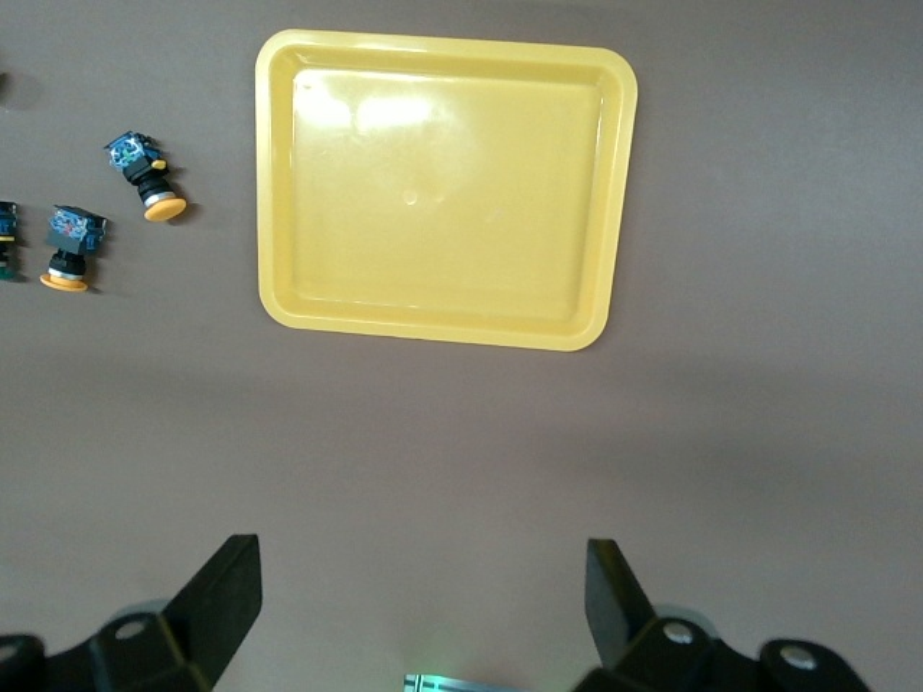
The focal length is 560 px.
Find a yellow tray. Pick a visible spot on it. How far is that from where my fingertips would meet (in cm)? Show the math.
Where the fingertips would meet: at (428, 551), depth: about 16.4 cm
Yellow tray: at (447, 46), depth: about 47.5 cm
Ahead = object depth - fingertip depth = 47.5 - 16.4 = 31.1 cm
Right of the fingertips: about -0.4 cm
Down from the fingertips: about -31.8 cm
Distance = sqrt(ahead^2 + right^2 + down^2) = sqrt(31.1^2 + (-0.4)^2 + (-31.8)^2) = 44.5 cm
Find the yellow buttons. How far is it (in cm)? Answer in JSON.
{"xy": [68, 244], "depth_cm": 53.6}
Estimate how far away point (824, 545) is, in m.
0.585
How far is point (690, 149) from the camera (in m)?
0.505
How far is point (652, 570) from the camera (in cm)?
60.4
